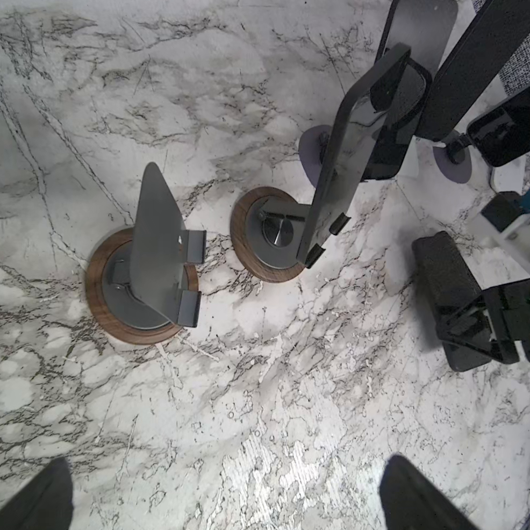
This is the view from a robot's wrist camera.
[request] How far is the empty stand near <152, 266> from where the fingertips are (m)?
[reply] 0.119 m
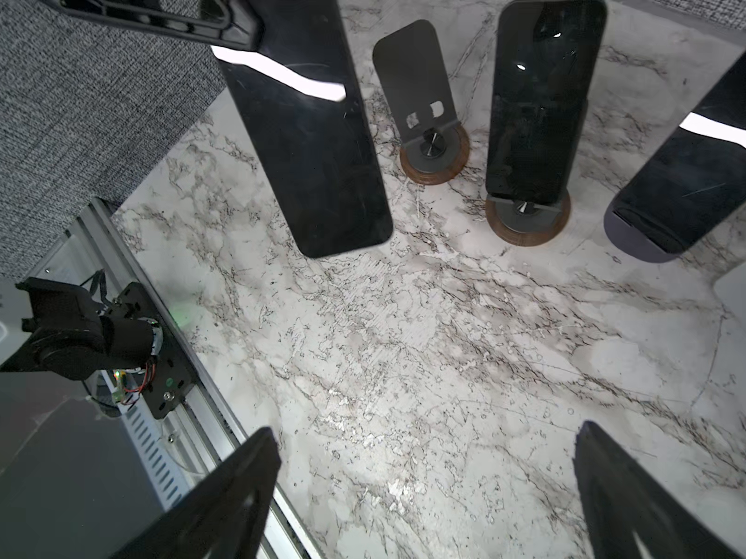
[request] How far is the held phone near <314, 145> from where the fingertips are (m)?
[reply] 0.166 m
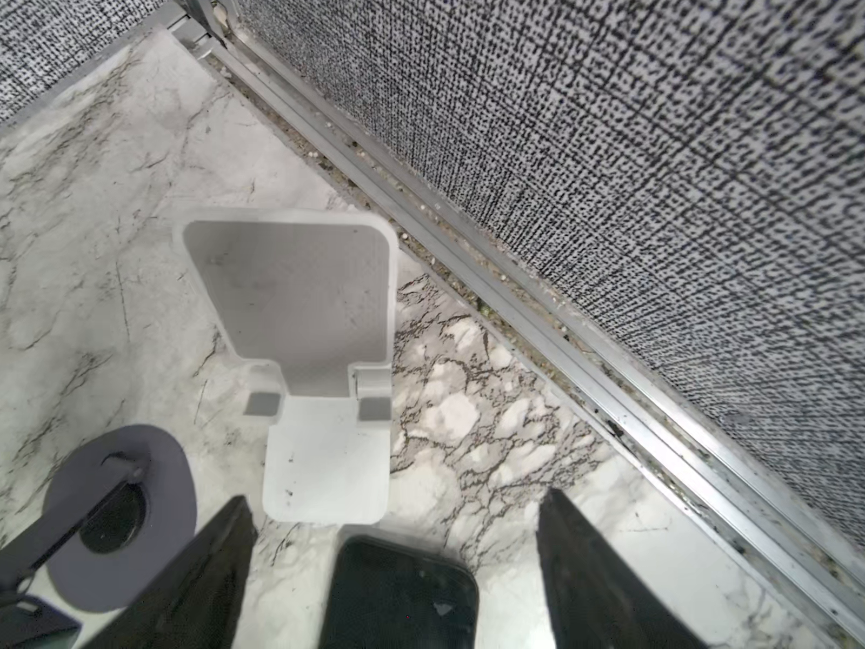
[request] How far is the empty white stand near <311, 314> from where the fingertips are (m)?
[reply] 0.064 m
